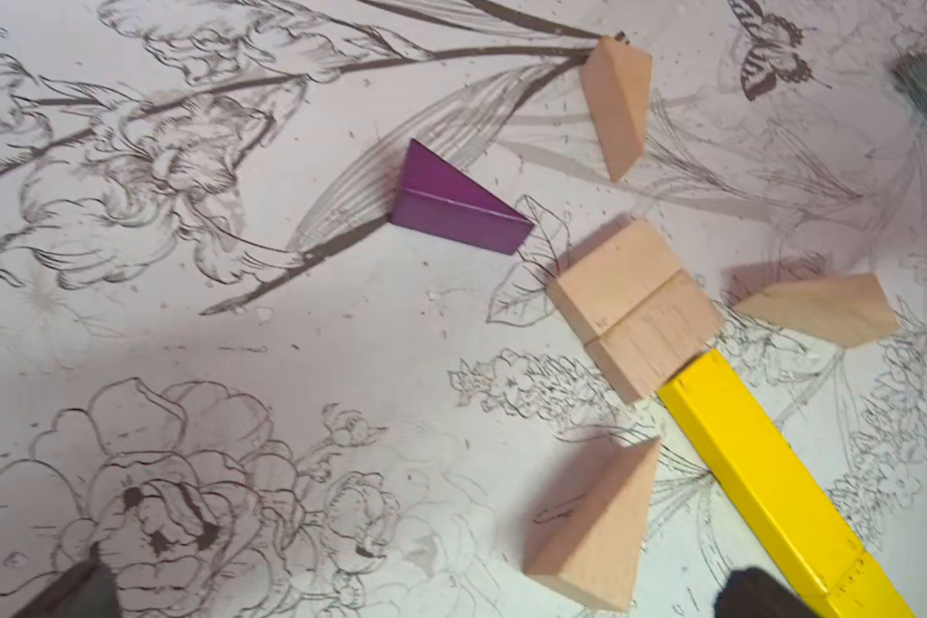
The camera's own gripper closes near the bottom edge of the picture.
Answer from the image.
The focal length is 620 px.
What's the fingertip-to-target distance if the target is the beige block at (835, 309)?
approx 26.5 centimeters

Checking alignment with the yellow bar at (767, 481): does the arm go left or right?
From what I can see, right.

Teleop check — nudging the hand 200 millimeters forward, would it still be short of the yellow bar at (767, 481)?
No

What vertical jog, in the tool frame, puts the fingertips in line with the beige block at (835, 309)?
Move the gripper 6.2 centimeters down.

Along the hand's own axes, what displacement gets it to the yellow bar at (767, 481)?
It's 14.1 centimeters right, 10.5 centimeters down and 12.3 centimeters forward in the gripper's frame.

